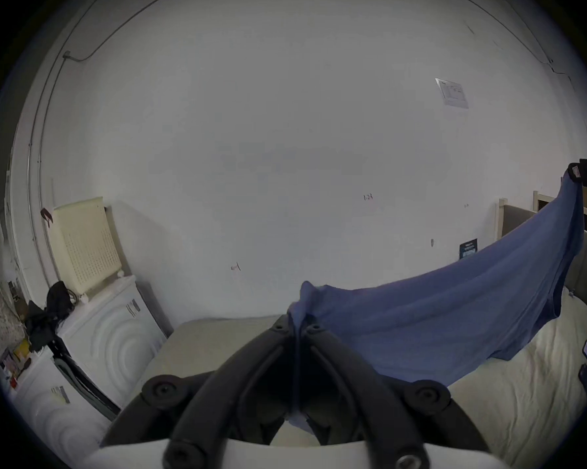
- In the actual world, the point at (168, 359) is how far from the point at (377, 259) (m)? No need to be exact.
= 1.06
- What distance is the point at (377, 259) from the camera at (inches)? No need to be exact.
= 31
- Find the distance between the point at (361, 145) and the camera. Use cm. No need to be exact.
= 68
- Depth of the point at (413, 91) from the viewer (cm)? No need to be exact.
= 58
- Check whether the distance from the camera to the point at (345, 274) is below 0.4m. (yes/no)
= no
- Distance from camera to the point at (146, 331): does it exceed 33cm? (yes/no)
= yes
